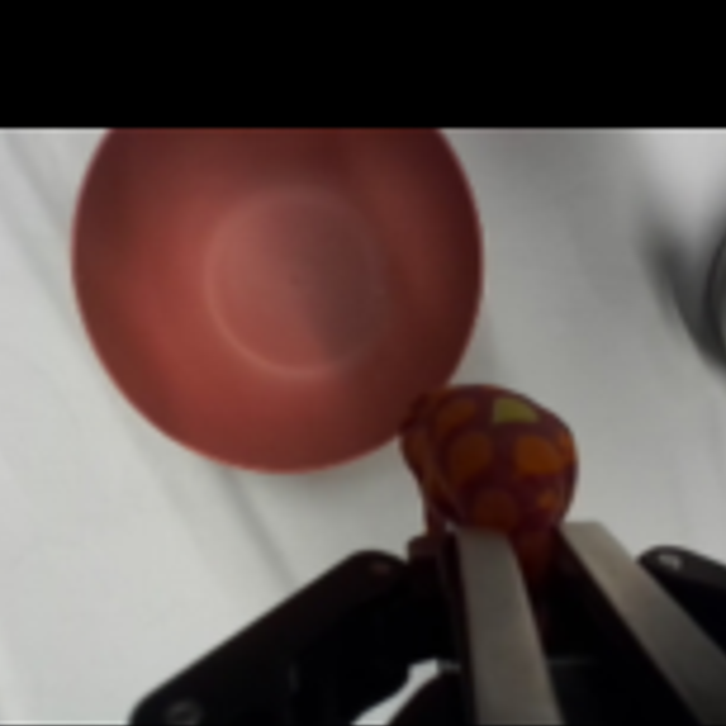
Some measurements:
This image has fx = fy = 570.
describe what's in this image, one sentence A robot gripper holds a small patterned object beside a reddish bowl on a white surface, with a dark blurry object at the right edge.
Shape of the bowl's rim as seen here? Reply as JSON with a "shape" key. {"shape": "round"}
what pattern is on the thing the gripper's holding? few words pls orange and yellow spots on dark red
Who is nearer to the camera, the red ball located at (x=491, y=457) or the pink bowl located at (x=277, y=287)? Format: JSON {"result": "red ball"}
